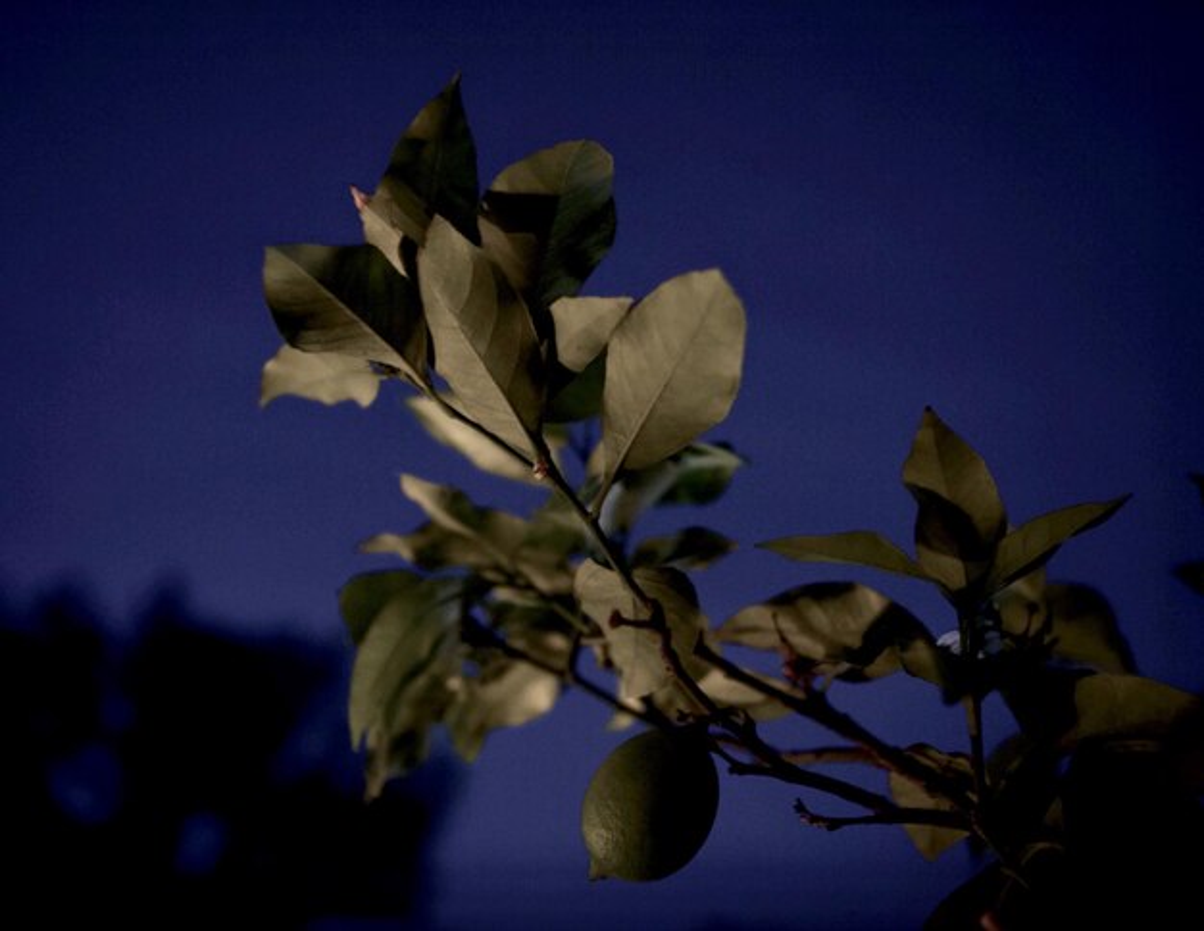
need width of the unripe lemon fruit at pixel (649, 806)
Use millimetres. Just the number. 49
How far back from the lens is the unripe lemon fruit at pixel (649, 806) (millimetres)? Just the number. 320
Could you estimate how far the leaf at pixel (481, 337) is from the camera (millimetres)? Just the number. 295
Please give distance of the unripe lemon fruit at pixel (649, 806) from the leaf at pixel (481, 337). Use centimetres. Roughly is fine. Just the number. 18
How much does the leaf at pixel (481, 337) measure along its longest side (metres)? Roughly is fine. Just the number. 0.09
